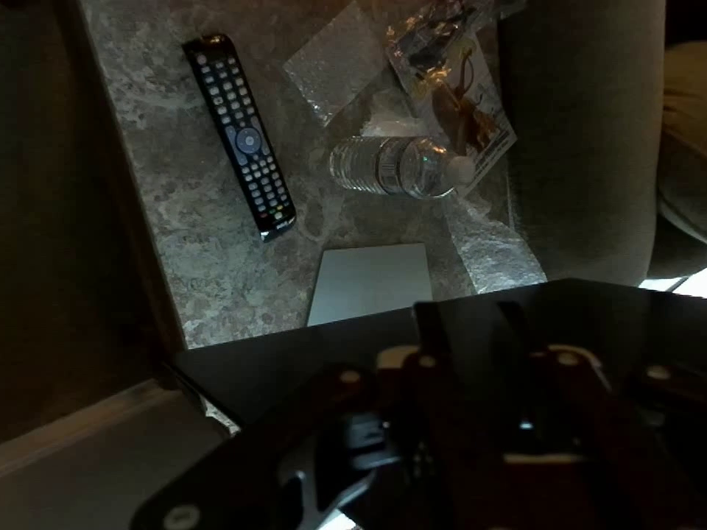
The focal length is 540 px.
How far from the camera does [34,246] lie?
0.96 meters

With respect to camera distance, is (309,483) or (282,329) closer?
(309,483)

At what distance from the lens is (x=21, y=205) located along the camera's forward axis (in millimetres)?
940

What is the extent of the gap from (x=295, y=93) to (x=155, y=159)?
16.9 cm

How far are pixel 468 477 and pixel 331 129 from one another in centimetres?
58.4

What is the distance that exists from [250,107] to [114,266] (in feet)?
2.04

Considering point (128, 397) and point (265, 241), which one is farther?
point (128, 397)

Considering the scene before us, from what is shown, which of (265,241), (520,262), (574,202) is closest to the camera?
(265,241)

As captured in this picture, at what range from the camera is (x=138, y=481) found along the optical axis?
830mm

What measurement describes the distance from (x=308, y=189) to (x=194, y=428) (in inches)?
21.30

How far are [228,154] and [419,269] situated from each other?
1.017ft

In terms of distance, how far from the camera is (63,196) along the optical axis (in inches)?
38.31

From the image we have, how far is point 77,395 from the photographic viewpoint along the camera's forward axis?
1053 millimetres

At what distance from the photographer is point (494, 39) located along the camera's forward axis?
29.63 inches

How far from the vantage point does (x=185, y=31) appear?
52.5 cm

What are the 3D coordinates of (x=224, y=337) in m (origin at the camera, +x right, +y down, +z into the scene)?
(-0.142, 0.080, 0.600)

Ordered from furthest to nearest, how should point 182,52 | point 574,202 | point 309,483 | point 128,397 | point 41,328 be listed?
point 128,397, point 41,328, point 574,202, point 182,52, point 309,483

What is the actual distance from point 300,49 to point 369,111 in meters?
0.11

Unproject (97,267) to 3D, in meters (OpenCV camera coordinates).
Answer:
(-0.475, 0.005, 1.024)

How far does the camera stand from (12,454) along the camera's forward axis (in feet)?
3.24

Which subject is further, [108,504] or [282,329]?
[108,504]

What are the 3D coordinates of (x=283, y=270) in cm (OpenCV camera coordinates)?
(-8.1, 0.6, 62.8)

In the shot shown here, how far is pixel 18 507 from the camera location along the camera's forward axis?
84.6cm
